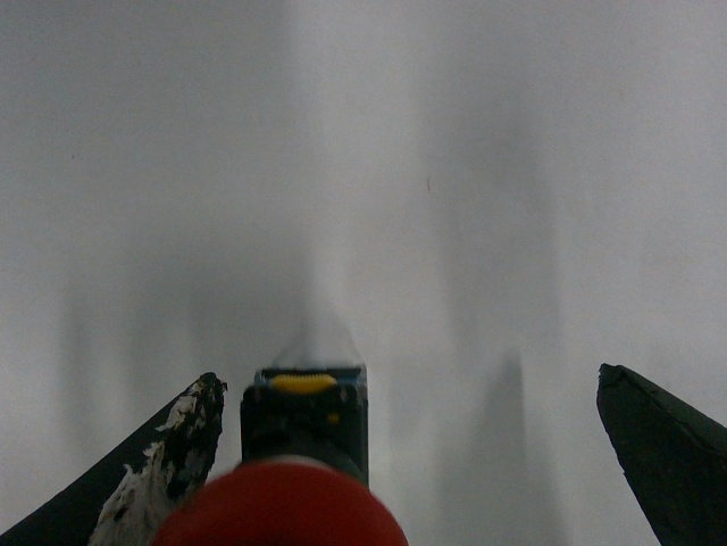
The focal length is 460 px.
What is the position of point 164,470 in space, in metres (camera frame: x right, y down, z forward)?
(-0.035, 0.031, 0.075)

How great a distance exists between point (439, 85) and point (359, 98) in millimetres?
22

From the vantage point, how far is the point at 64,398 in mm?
121

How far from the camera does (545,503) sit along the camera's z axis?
0.119 metres

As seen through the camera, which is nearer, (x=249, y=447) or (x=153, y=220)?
(x=249, y=447)

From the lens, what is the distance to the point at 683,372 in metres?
0.123

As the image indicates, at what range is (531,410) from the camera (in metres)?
0.120

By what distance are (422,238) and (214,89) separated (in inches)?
2.76

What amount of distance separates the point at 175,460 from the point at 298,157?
0.261 ft

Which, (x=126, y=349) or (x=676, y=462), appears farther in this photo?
(x=126, y=349)

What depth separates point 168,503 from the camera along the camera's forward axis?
3.02 inches

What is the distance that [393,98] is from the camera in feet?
0.405

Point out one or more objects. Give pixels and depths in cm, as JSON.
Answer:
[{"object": "red button", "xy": [282, 505], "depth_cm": 5.9}]

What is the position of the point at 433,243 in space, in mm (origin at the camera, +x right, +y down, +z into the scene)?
(15, -10, 122)

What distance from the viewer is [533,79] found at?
12.4cm

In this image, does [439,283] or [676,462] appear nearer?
[676,462]

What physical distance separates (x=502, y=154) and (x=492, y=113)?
0.012 metres

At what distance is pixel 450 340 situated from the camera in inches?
4.72
